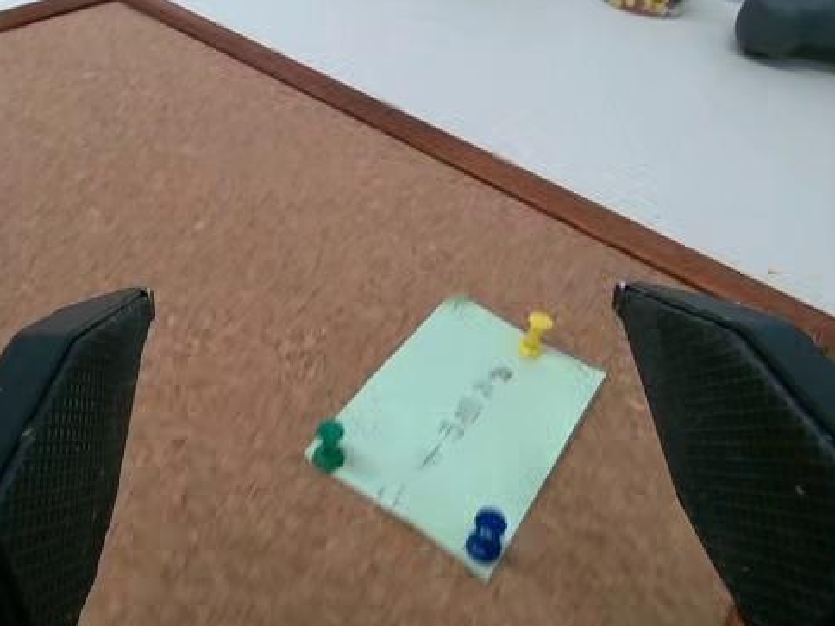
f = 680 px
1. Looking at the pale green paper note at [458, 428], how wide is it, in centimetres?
About 5.0 cm
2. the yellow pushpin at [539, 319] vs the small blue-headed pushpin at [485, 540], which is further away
The yellow pushpin
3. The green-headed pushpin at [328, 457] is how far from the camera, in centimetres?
About 16.3 cm
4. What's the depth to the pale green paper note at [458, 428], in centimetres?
About 17.4 cm
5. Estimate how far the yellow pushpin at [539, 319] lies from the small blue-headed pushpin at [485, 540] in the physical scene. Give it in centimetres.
About 6.8 cm
